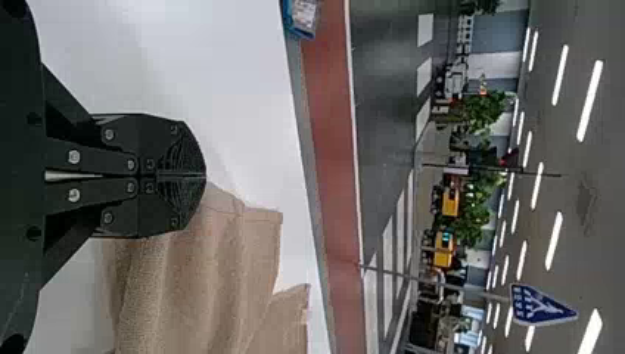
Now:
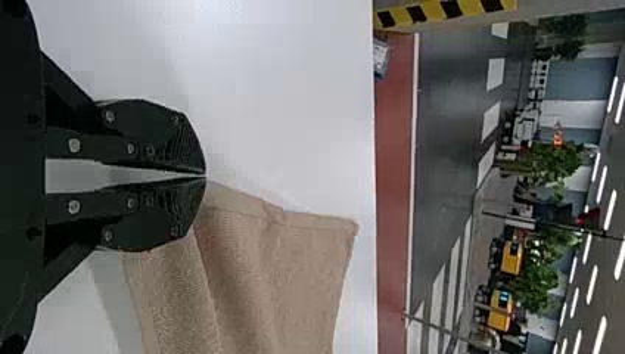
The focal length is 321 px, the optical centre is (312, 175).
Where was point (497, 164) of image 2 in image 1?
[433, 118]
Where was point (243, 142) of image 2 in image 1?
[139, 86]
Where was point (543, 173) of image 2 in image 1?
[472, 122]
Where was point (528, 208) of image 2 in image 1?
[461, 155]
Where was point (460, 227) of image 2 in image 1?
[403, 180]
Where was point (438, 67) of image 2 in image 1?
[370, 23]
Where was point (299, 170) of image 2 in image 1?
[209, 115]
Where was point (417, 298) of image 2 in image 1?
[370, 249]
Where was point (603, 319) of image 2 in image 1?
[524, 244]
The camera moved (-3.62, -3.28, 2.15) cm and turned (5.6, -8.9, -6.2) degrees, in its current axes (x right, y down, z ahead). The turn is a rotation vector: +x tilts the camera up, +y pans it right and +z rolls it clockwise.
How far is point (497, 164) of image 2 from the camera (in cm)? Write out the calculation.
In image 1: (433, 118)
Lens distortion: small
With the camera's turn undone = (433, 118) rotated by (-5.6, 8.9, 6.2) degrees = (496, 164)
Shift in x = 496 − 497 = -1 px, too small to triangulate
Estimated depth ≈ 786.0 cm
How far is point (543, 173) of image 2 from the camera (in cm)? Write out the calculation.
In image 1: (472, 122)
Lens distortion: small
With the camera's turn undone = (472, 122) rotated by (-5.6, 8.9, 6.2) degrees = (542, 172)
Shift in x = 542 − 543 = -1 px, too small to triangulate
Estimated depth ≈ 761.6 cm
